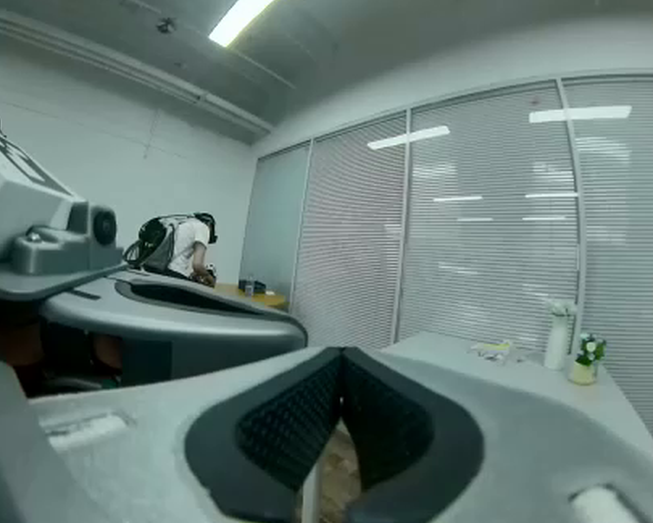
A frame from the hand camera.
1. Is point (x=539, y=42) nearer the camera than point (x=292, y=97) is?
Yes.
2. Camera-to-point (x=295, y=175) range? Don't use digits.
Two hundred fifty-eight centimetres.
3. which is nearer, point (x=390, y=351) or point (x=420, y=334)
Point (x=390, y=351).
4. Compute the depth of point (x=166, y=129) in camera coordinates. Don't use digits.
Two hundred forty-eight centimetres.
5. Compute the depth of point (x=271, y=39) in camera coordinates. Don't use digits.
Two hundred nineteen centimetres.
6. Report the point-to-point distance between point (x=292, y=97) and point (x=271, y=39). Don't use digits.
Seventy-nine centimetres.
